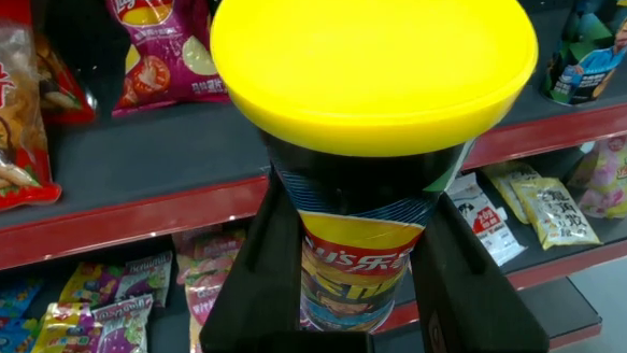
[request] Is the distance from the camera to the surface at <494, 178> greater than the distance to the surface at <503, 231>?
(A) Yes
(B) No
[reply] A
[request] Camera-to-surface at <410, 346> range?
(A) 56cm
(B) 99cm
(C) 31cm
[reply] B
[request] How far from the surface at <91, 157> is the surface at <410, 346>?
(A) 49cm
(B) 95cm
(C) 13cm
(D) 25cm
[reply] B
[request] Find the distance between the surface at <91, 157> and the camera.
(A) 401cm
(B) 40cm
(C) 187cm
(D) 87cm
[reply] B
